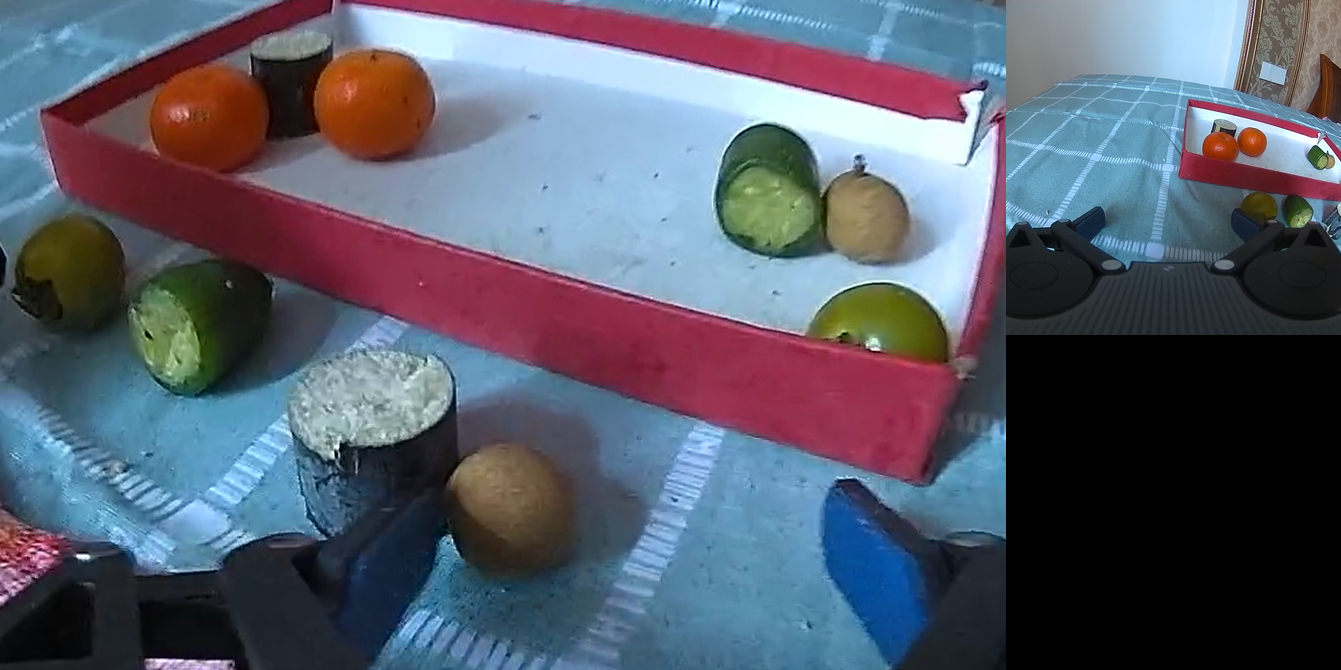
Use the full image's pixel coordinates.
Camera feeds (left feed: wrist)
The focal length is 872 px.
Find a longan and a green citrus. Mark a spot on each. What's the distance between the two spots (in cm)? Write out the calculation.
Longan: at (510, 507), depth ≈ 15.2 cm
Green citrus: at (877, 320), depth ≈ 19.2 cm
Gap in the image plane ≈ 8.4 cm
Depth gap = 19.2 - 15.2 = 4.0 cm
Total distance = sqrt(gap in the image plane^2 + depth gap^2) = sqrt(8.4^2 + 4.0^2) = 9.3 cm
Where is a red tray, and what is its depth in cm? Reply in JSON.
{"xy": [593, 327], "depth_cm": 20.0}
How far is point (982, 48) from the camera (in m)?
0.485
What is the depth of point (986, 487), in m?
0.191
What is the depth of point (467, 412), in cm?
20.5
